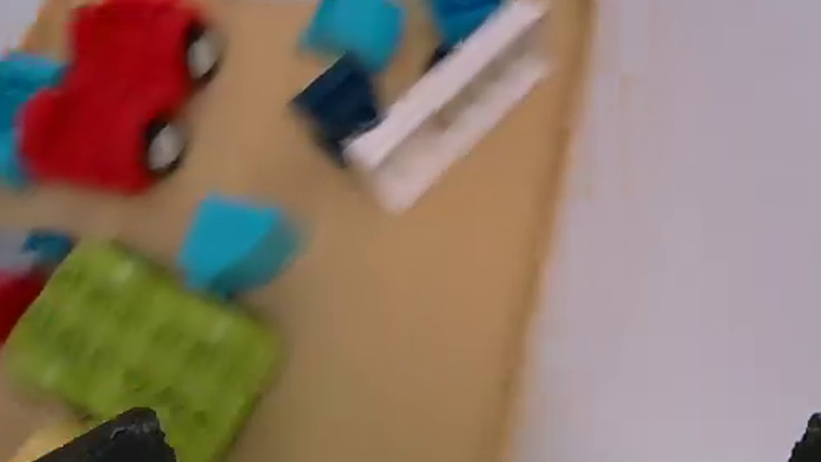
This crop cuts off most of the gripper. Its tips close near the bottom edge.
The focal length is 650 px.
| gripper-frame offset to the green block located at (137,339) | left by 0.13 m, down by 0.07 m, forward by 0.12 m |
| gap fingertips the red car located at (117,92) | 0.26 m |
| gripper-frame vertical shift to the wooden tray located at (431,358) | down by 0.09 m |
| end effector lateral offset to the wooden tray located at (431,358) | left by 0.02 m |
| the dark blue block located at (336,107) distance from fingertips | 0.19 m |
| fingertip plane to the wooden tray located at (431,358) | 0.13 m |
